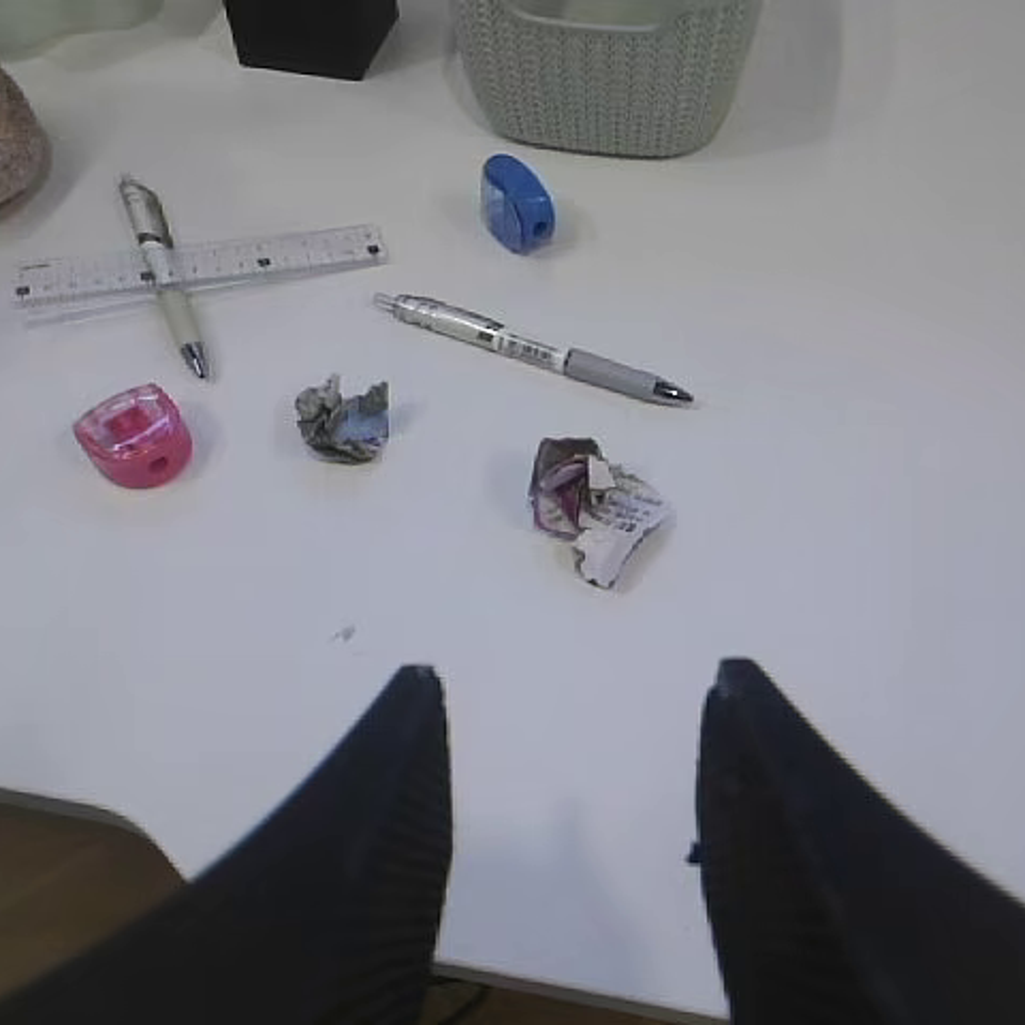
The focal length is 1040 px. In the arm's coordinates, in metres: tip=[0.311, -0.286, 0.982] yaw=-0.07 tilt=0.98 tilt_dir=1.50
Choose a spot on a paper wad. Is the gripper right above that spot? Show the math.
Paper wad: at (594, 502)
Going straight down, the gripper lands at: (558, 953)
Error right in the picture ~ 0.015 m
Error up in the picture ~ 0.152 m
Picture right, in the arm's axes = (cos(yaw), sin(yaw)) = (cos(-0.07), sin(-0.07)) = (0.998, -0.070)
Picture up, in the arm's axes = (-sin(yaw), cos(yaw)) = (0.070, 0.998)
Move = error right * picture right + error up * picture up = 0.015 * (0.998, -0.070) + 0.152 * (0.070, 0.998) = (0.026, 0.151) m
New position = tip + move = (0.311, -0.286) + (0.026, 0.151) = (0.337, -0.135) m
Distance to move = sqrt(0.026**2 + 0.151**2) = 0.153 m
Lined up (within 0.02 m)? 0.153 >= 0.02, so no
